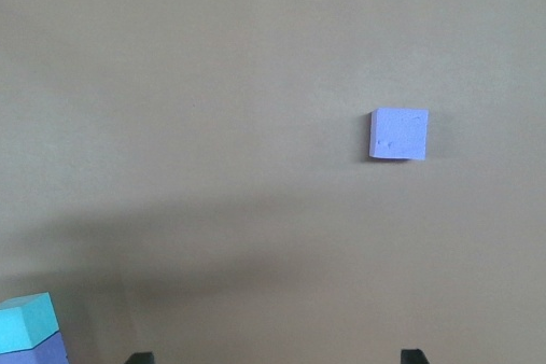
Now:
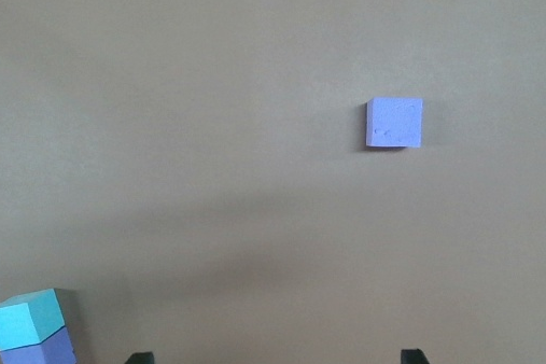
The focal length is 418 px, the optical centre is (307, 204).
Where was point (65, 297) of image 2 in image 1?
[60, 301]
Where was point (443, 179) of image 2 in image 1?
[447, 192]
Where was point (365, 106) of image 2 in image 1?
[369, 116]
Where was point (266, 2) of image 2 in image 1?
[271, 8]
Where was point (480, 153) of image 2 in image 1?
[486, 167]
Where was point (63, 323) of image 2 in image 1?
[57, 328]
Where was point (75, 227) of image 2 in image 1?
[72, 231]
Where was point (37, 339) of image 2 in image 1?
[29, 344]
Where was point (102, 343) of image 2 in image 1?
[96, 348]
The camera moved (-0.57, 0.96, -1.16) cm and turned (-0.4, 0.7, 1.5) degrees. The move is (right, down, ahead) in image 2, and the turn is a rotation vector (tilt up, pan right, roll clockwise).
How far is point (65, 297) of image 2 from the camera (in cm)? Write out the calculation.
In image 1: (60, 301)
Lens distortion: small
Without the rotation = (60, 301) rotated by (0.4, -0.7, -1.5) degrees = (56, 305)
Parallax in x = 56 - 65 = -9 px, too small to triangulate
Depth by eye ≈ 60.9 cm
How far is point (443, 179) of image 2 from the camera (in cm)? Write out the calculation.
In image 1: (447, 192)
Lens distortion: small
Without the rotation = (447, 192) rotated by (0.4, -0.7, -1.5) degrees = (441, 186)
Parallax in y = 186 - 179 = 7 px, too small to triangulate
Depth by eye ≈ 57.7 cm
